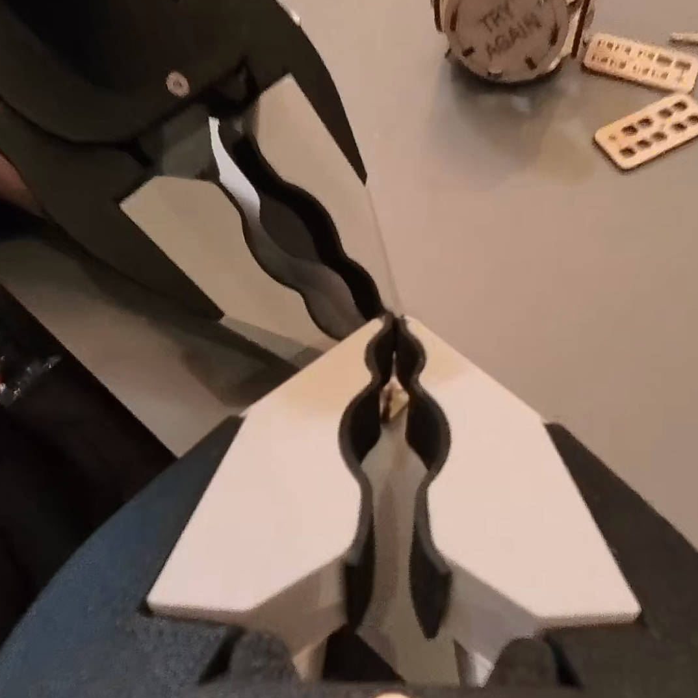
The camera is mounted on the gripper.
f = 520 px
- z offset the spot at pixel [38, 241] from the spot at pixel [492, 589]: 18.3 cm.
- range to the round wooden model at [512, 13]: 21.7 cm.
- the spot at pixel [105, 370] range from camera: 21.8 cm.
